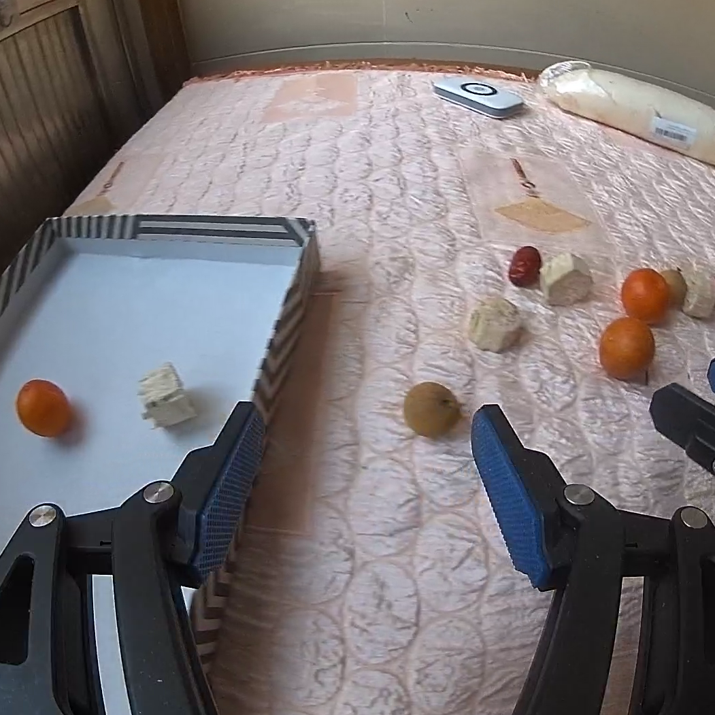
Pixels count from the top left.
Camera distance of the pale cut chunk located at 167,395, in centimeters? 16.7 centimeters
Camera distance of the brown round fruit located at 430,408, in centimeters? 17.2 centimeters
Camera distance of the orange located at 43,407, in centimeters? 16.3 centimeters
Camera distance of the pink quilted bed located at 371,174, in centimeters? 32.4 centimeters
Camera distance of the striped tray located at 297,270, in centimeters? 20.1 centimeters
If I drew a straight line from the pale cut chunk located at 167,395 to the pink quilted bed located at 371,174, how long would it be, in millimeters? 234 millimeters
